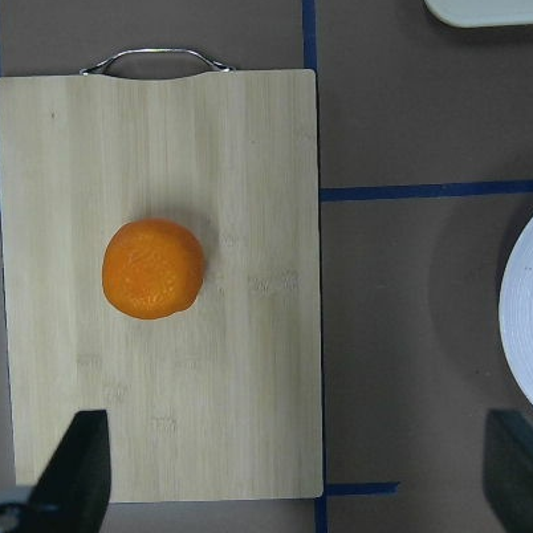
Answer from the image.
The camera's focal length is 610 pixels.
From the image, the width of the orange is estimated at 2.7 in.
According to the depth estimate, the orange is 16.3 in from the camera.
